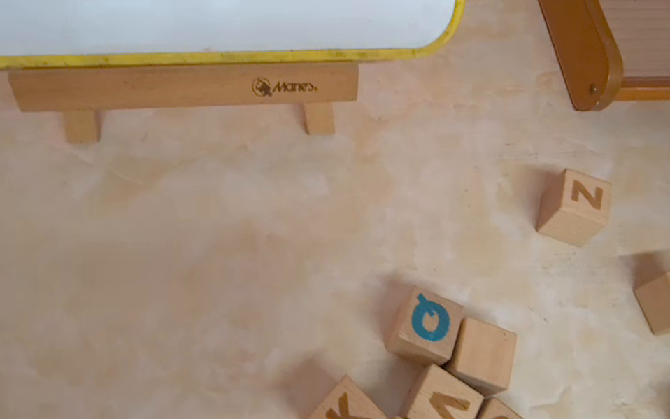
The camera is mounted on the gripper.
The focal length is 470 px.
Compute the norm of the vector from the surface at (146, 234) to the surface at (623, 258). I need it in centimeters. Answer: about 30.4 centimeters
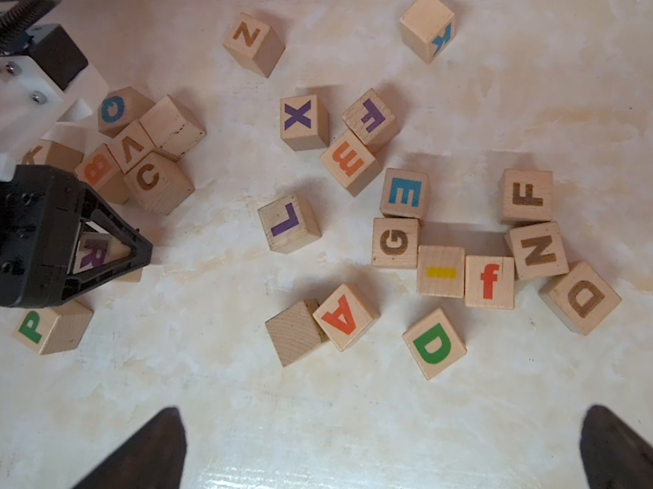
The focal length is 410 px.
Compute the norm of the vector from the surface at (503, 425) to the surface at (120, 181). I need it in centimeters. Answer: about 32.0 centimeters
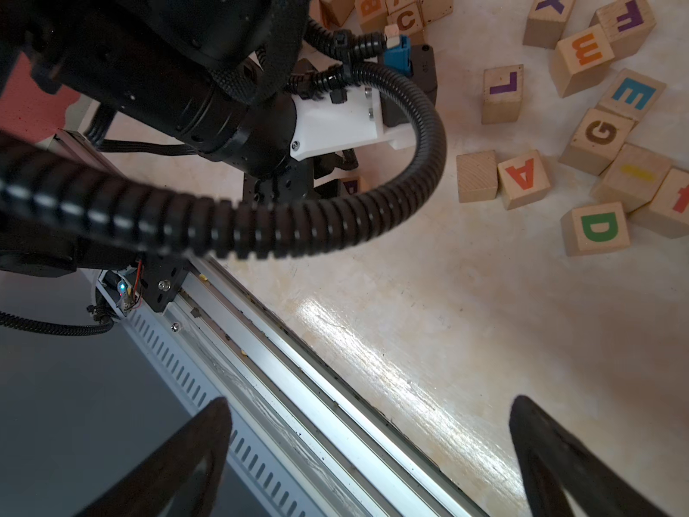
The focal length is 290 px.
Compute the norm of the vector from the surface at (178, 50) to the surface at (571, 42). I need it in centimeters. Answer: about 26.4 centimeters
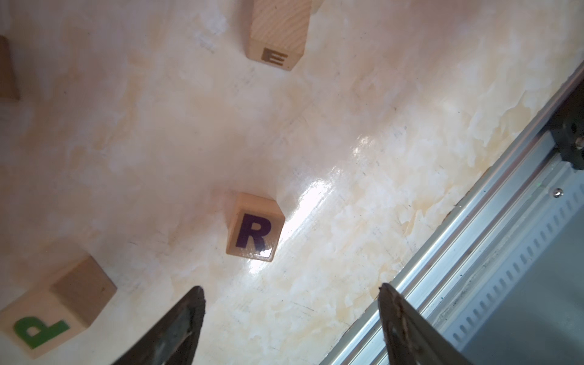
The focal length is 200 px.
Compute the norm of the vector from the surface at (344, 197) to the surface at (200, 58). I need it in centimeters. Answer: about 13.4 centimeters
